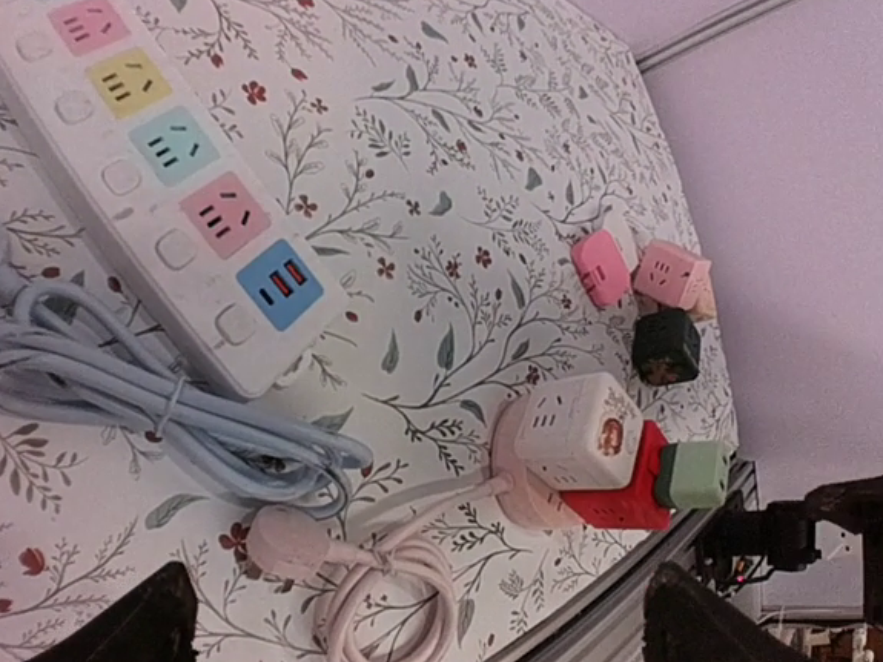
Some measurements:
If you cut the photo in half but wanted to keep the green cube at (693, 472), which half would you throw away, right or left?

left

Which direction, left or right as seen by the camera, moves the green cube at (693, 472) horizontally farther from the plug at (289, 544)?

right

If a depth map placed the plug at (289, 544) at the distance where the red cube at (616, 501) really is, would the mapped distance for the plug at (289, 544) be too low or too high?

too high

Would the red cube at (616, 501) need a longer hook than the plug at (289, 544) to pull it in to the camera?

yes

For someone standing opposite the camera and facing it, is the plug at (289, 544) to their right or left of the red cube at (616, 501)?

right

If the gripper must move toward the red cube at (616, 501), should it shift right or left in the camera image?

right

